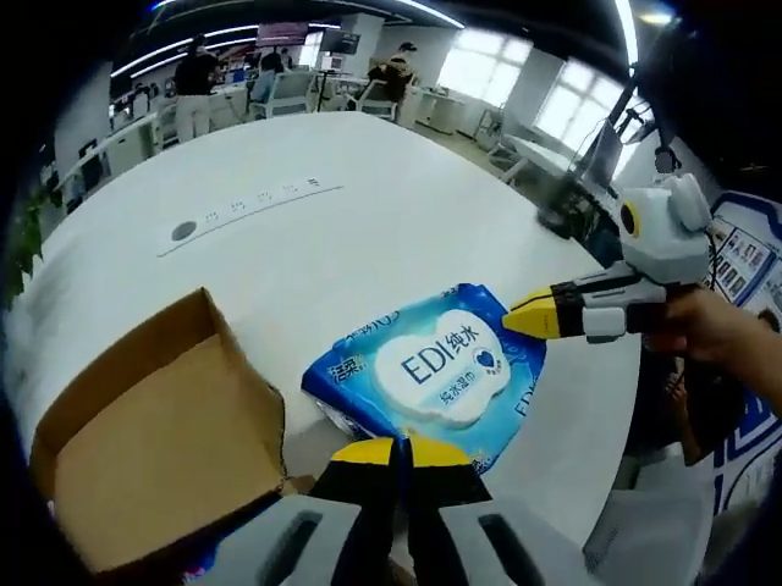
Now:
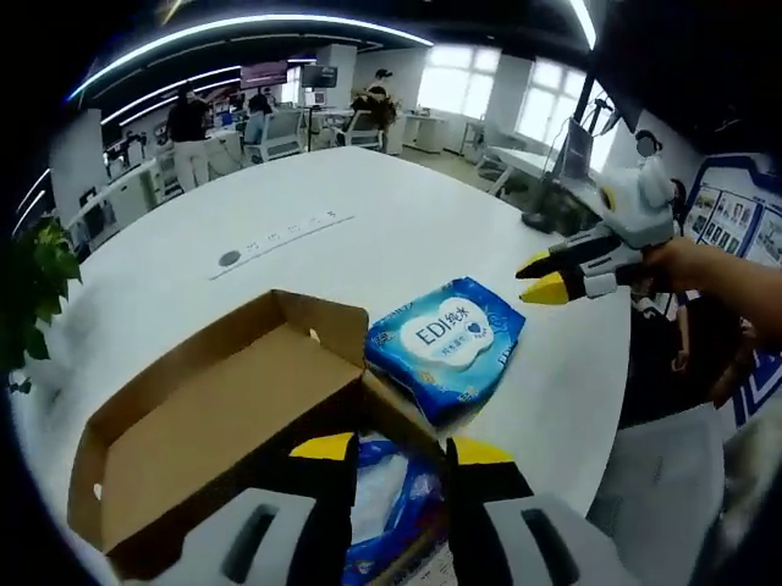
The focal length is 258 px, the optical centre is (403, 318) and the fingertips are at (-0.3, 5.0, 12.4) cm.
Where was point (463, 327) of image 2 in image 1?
[471, 357]
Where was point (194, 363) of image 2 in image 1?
[120, 376]
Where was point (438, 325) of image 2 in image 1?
[434, 351]
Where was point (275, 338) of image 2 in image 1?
[203, 355]
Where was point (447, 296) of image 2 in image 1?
[449, 306]
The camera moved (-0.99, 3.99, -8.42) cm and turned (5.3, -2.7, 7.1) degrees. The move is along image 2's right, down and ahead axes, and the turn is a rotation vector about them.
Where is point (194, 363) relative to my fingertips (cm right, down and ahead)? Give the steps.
Match in image 1: (120, 376)
Lens distortion: too large to triangulate
Depth: about 19.4 cm
Right of the camera: about -21.0 cm
Down from the camera: about 4.5 cm
From the fingertips = (right, down, depth) - fingertips = (-21.0, 4.5, 19.4) - (-0.3, 5.0, 12.4) = (-20.7, -0.5, 7.0) cm
Between the fingers? no
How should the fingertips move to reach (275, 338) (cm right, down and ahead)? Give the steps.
Match in image 1: (203, 355)
Lens distortion: too large to triangulate
Depth: about 23.2 cm
Right of the camera: about -12.6 cm
Down from the camera: about 2.0 cm
From the fingertips = (right, down, depth) - fingertips = (-12.6, 2.0, 23.2) - (-0.3, 5.0, 12.4) = (-12.3, -3.0, 10.8) cm
Between the fingers? no
